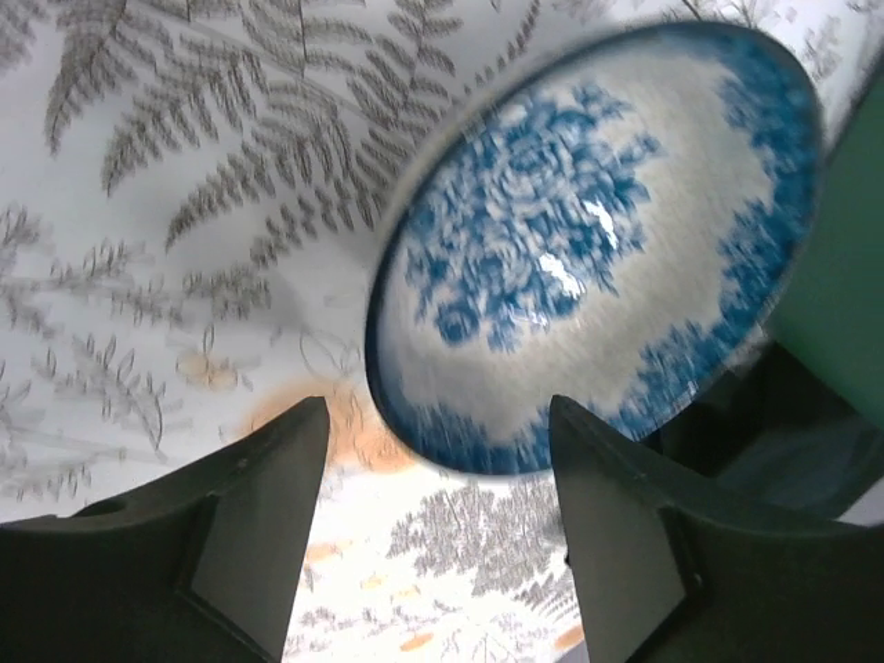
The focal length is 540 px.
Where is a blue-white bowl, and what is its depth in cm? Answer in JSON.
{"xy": [594, 249], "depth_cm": 17.2}
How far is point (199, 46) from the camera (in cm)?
11.4
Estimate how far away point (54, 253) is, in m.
0.127
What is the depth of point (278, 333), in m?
0.164
